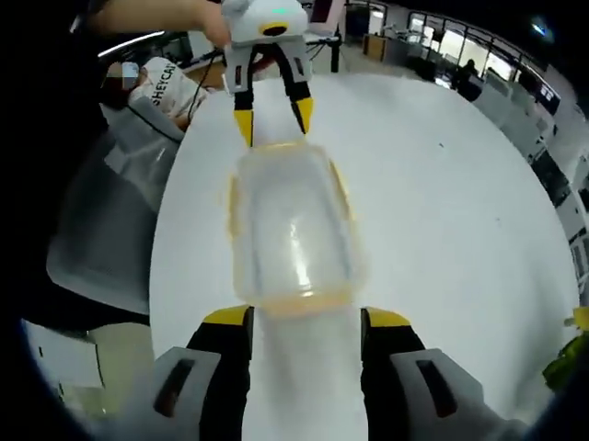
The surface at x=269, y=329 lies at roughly 18.7 cm from the camera.
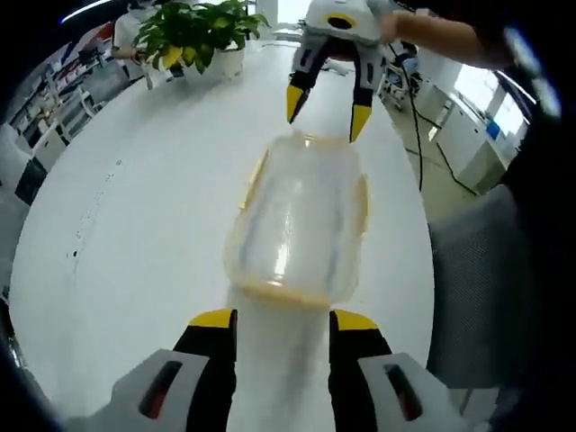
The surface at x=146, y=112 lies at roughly 36.9 cm from the camera.
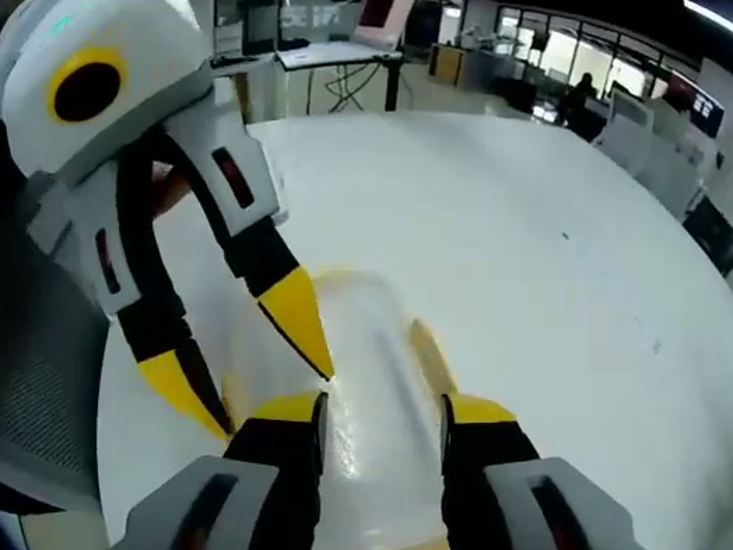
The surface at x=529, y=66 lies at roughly 339.4 cm from the camera.
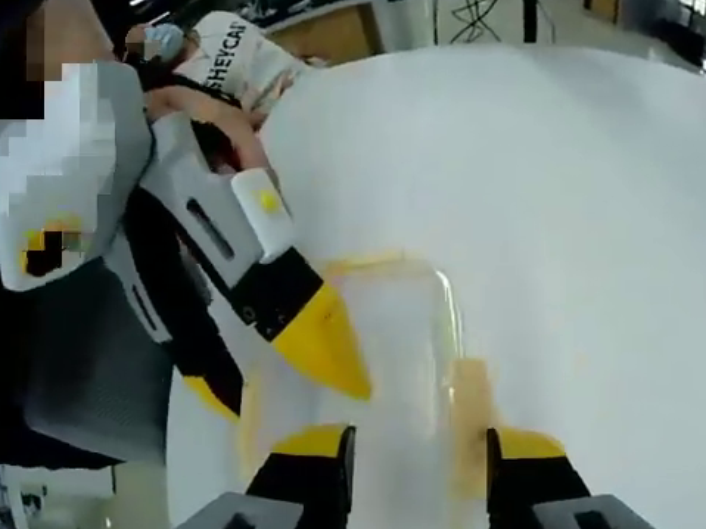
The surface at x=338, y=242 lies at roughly 28.3 cm from the camera.
